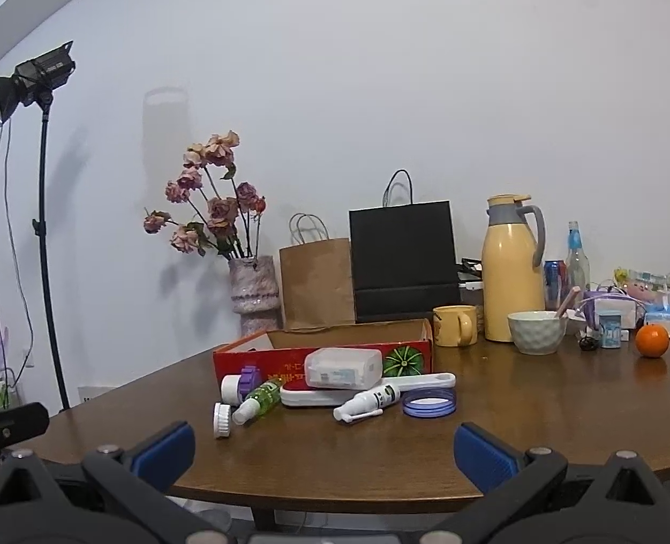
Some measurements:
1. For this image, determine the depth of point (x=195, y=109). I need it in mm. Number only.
1205
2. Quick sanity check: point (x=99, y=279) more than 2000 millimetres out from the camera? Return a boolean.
False
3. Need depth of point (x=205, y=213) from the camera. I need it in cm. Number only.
119.1
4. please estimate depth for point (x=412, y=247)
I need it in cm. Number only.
94.7
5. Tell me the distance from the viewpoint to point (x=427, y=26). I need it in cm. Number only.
102.8
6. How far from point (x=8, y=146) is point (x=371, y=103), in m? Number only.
1.838
